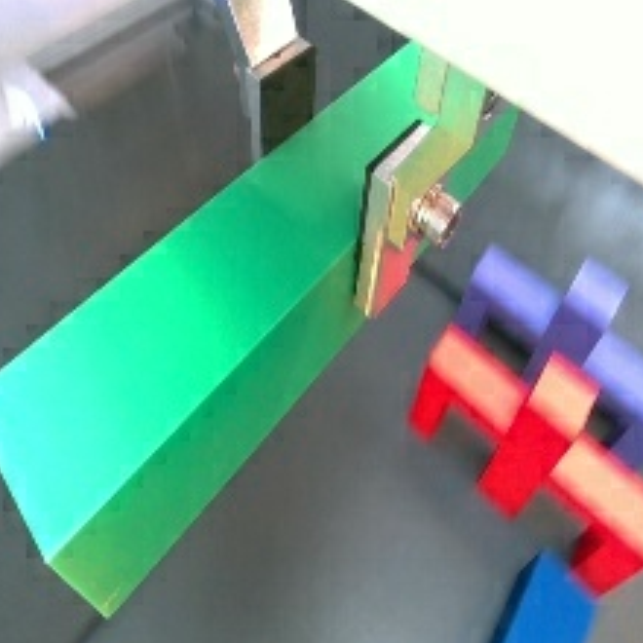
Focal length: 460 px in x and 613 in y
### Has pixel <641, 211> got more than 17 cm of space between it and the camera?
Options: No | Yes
Yes

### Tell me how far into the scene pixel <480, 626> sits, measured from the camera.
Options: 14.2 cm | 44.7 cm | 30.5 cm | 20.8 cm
30.5 cm

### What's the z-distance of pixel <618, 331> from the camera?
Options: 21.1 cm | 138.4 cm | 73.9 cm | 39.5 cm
39.5 cm

